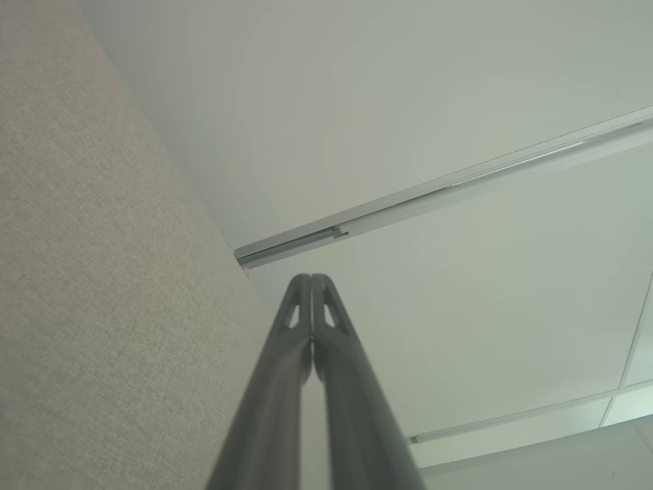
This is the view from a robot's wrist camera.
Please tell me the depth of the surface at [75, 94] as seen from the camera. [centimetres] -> 23.0 centimetres
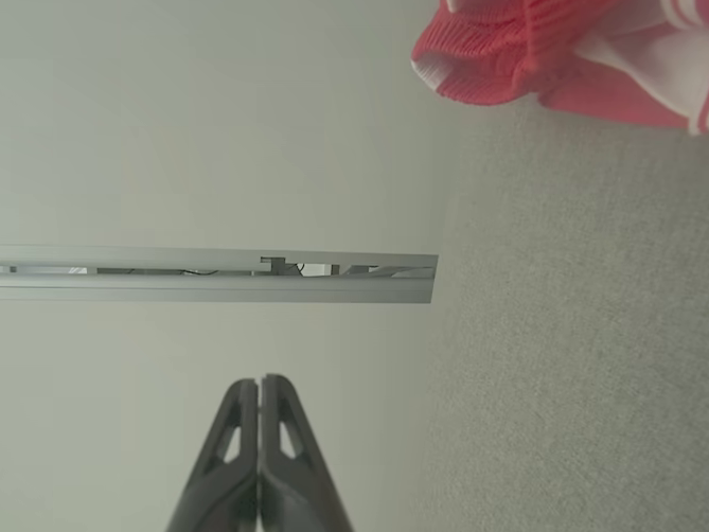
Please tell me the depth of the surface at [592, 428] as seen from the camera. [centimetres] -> 22.7 centimetres
